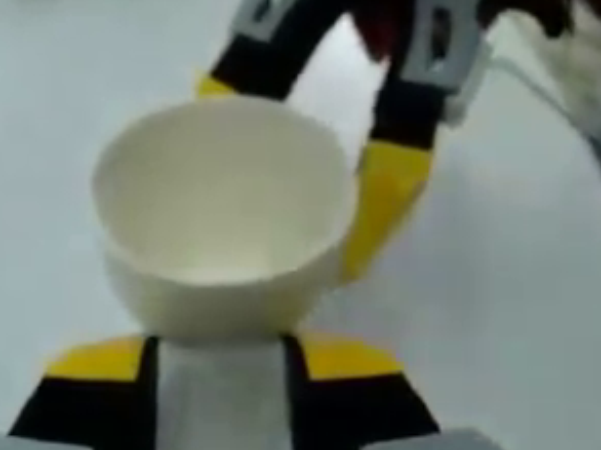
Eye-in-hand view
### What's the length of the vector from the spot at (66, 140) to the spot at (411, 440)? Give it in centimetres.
30.5

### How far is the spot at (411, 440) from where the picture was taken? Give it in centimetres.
7.4

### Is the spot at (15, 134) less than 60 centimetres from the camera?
Yes.

